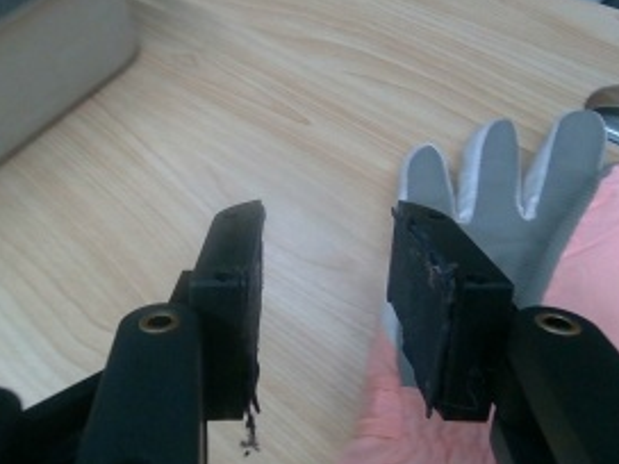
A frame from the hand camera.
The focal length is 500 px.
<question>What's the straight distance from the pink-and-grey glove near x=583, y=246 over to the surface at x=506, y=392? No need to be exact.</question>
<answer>about 12 centimetres</answer>
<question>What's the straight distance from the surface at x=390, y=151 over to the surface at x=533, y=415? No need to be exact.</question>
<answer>about 21 centimetres</answer>
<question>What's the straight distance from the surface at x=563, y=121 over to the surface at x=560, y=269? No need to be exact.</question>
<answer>about 9 centimetres</answer>
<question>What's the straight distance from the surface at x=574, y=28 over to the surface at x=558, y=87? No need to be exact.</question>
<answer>about 6 centimetres</answer>
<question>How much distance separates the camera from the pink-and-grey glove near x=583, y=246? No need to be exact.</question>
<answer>about 18 centimetres</answer>
